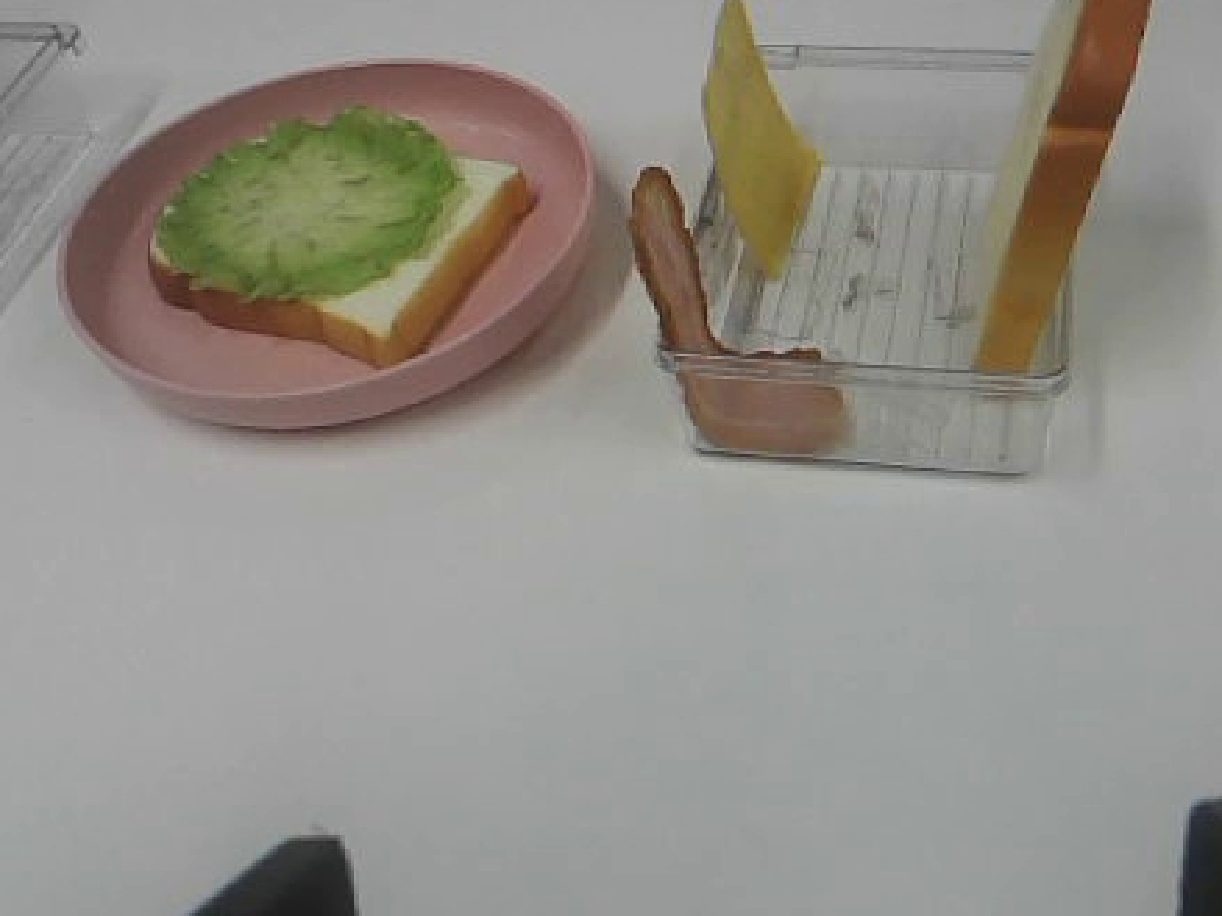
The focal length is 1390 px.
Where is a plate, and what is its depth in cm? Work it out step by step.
Position in the image: (218, 374)
Endpoints: (65, 305), (593, 188)
Size in pixels = sqrt((593 - 65)**2 + (305 - 188)**2) = 541 px
True size ~ 19.9 cm
Depth = focal length * true size / size in pixels = 1390 * 19.9 / 541 = 51.1 cm
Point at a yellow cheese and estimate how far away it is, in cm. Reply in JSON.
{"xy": [766, 171], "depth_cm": 54.0}
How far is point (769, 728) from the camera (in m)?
0.410
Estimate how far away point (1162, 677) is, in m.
0.412
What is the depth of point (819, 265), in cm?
54.6
